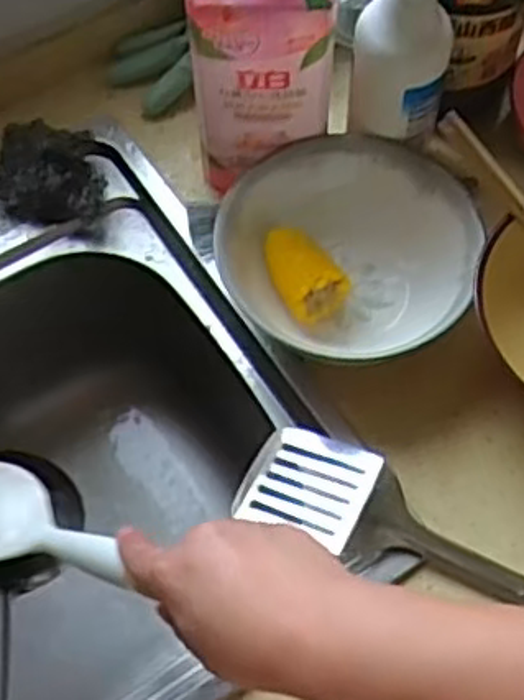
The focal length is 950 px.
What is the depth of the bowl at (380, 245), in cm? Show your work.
Edges: (213, 243), (485, 243)
Physical size ≈ 18.7 cm
Size in the image = 485 - 213 = 272 px
Distance from the camera = focal length * physical size / size in the image = 950 * 18.7 / 272 = 65.3 cm
